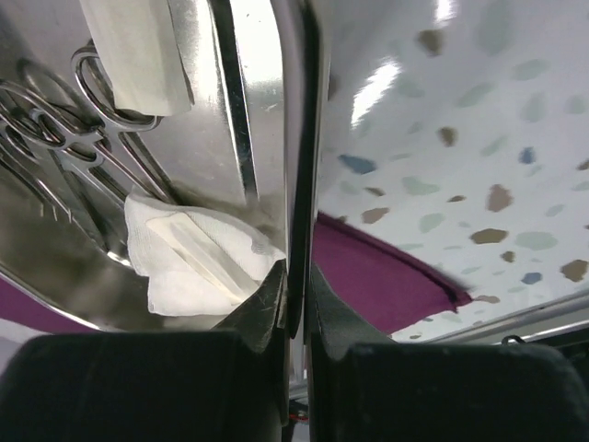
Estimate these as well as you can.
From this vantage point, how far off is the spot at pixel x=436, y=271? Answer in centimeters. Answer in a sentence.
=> I'd say 26.4 cm.
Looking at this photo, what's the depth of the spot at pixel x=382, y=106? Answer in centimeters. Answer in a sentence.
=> I'd say 17.3 cm.
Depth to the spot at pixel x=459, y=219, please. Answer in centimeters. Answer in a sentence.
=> The spot at pixel x=459, y=219 sits about 22.0 cm away.
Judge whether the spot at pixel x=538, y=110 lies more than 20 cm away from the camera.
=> No
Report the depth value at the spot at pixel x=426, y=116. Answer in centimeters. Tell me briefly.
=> 17.2 cm or so.
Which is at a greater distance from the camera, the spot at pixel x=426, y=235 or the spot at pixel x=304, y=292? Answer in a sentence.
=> The spot at pixel x=426, y=235 is further.
